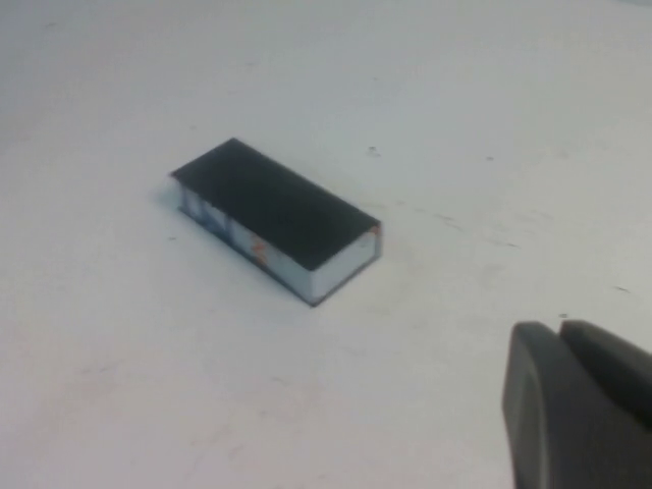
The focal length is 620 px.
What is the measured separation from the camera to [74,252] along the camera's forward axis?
1.507ft

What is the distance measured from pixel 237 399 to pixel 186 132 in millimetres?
294

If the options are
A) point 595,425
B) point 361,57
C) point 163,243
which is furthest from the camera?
point 361,57

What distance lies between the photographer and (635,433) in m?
0.079

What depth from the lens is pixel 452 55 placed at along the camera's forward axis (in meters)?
0.632

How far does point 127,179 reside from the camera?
0.520 m

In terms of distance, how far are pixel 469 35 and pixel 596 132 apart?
0.202 meters

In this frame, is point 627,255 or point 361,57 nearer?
point 627,255

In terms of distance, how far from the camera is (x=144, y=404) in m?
0.360

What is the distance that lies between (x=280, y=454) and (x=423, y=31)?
506 millimetres

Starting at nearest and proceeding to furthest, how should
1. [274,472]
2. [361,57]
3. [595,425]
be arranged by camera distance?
[595,425]
[274,472]
[361,57]

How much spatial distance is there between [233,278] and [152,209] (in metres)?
0.109

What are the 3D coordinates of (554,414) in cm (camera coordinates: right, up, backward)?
(3.1, -2.1, -8.3)

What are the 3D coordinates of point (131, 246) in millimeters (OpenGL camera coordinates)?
(-142, 9, -460)

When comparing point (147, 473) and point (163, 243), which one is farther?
point (163, 243)

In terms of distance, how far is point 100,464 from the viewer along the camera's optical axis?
0.335 meters

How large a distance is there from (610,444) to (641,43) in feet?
2.160

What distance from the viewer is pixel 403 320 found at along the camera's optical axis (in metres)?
0.395

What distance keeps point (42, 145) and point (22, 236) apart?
0.128 meters

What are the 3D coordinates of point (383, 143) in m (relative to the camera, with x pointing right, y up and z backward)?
(0.052, 0.100, -0.536)

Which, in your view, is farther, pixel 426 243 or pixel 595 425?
pixel 426 243

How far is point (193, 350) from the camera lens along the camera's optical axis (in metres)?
0.386

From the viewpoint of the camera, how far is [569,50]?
24.46 inches
